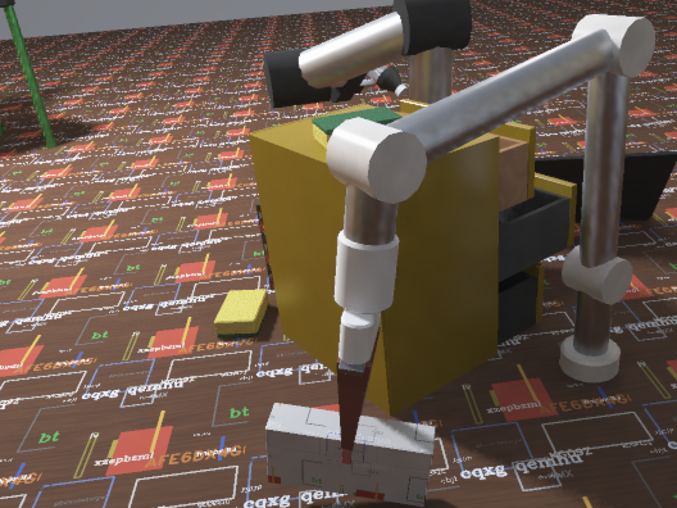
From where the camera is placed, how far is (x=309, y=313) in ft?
3.144

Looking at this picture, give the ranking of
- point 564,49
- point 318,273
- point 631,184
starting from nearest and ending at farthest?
point 564,49 → point 318,273 → point 631,184

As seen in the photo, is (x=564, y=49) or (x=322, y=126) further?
(x=322, y=126)

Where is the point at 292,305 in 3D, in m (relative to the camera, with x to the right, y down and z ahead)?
(-0.068, 0.078, 0.998)

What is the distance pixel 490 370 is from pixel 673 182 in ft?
2.752

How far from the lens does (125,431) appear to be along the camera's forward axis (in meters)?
0.894

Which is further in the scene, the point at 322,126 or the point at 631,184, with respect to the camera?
the point at 631,184

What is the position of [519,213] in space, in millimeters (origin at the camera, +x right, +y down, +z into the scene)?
(288, -65, 1038)

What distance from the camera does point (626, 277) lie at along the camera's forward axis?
0.817 metres

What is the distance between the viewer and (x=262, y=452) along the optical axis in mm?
826

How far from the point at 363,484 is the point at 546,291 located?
0.546 meters

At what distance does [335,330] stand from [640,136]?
128.3cm

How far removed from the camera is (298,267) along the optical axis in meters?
0.938

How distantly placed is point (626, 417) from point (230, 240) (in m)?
0.888

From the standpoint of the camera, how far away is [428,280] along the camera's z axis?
0.817 metres

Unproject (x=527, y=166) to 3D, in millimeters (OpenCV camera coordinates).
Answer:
(253, -118, 874)

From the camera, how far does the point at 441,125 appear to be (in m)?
0.572

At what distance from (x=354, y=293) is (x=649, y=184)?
0.851m

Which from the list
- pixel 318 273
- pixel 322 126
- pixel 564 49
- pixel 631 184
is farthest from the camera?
pixel 631 184

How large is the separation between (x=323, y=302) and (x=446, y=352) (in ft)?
0.592

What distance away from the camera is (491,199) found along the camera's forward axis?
0.839 metres

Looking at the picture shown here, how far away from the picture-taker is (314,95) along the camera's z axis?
4.259 ft
